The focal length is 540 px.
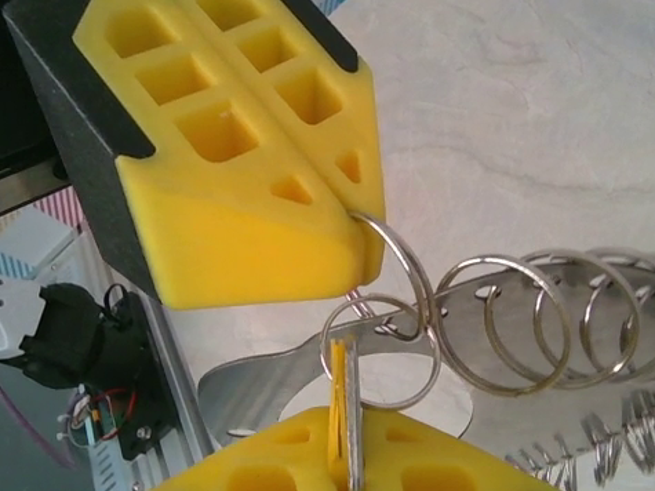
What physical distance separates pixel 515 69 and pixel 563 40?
50mm

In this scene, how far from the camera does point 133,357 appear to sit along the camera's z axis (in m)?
0.573

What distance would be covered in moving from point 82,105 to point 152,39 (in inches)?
0.89

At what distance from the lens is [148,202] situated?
8.1 cm

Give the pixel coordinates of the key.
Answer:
(346, 403)

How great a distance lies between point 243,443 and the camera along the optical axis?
0.079m

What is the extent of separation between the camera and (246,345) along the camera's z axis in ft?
1.763

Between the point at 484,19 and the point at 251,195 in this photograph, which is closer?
the point at 251,195

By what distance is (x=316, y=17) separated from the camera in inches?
4.08

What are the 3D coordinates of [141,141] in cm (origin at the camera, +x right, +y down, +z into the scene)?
(-2.7, -1.5, 8.0)

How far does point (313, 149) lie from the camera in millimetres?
89

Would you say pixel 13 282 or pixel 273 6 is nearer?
pixel 273 6

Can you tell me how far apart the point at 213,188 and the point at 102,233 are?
0.041 meters

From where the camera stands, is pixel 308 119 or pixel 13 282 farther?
pixel 13 282

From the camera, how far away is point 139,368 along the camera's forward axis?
0.578 metres

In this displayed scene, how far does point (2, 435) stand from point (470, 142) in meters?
0.658

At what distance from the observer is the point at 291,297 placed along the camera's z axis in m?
0.094

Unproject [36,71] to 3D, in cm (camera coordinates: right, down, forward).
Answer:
(-4.7, -2.8, 8.7)
